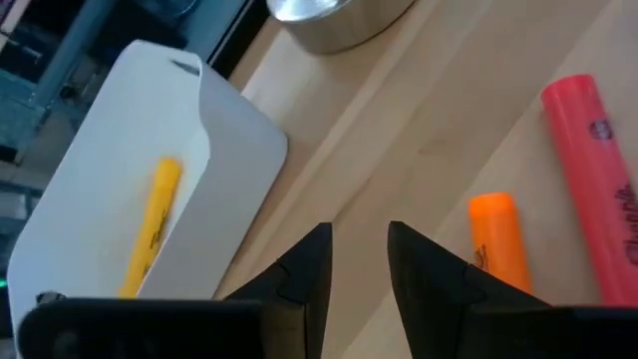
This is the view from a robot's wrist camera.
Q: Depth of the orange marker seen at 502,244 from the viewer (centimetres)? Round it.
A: 13
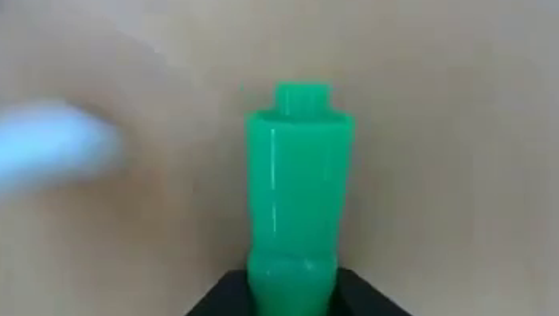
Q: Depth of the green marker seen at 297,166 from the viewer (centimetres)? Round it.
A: 8
